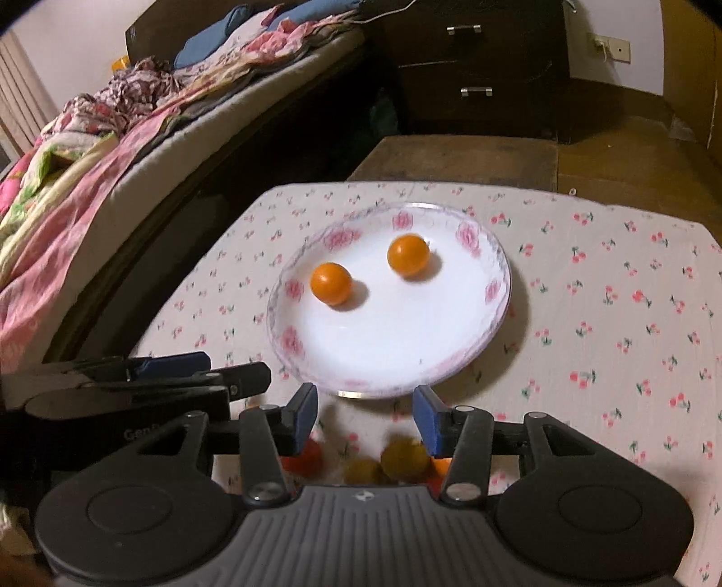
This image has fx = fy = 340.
If I crop a thin strip at a time from the right side, which of the yellow fruit at (332,284) or the dark drawer chest at (467,66) stays in the picture longer?
=> The yellow fruit
From the camera's view, the dark drawer chest at (467,66) is on which side of the yellow fruit at (332,284): right or left?
=> Right
